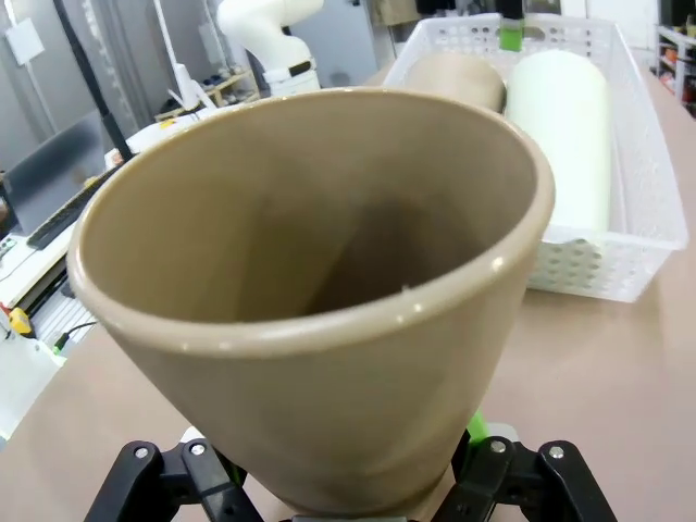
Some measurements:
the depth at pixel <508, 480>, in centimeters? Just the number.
8.5

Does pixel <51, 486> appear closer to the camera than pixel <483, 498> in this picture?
no

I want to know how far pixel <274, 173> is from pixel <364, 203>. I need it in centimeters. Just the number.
2.9

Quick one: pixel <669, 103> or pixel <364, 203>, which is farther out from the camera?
pixel <669, 103>

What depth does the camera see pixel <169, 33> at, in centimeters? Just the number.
251.3

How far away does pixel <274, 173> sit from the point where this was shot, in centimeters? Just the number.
11.2

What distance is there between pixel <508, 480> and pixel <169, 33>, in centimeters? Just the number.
347.4

